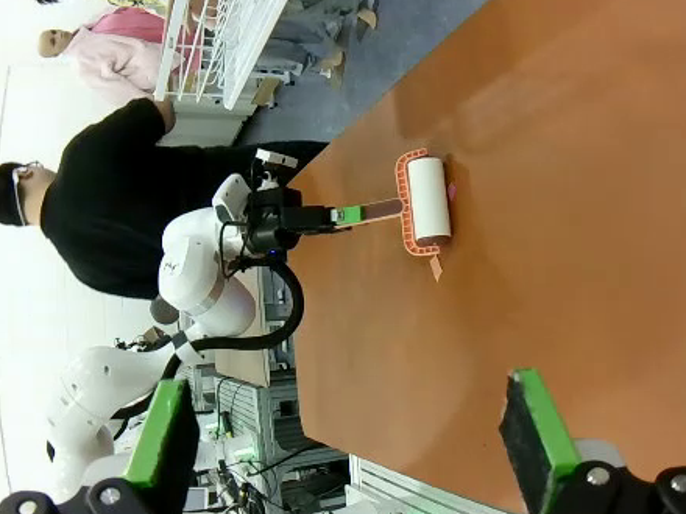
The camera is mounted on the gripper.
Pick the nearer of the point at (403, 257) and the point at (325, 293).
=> point at (403, 257)
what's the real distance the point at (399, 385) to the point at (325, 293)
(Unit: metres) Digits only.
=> 0.362
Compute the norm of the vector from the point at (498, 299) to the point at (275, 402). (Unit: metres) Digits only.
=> 1.426
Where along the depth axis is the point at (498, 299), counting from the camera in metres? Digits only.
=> 0.671
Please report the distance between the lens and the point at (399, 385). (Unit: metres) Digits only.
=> 0.945
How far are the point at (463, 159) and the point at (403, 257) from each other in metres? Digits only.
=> 0.228
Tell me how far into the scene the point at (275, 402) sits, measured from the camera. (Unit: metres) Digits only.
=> 1.949
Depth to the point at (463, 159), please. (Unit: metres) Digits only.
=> 0.745
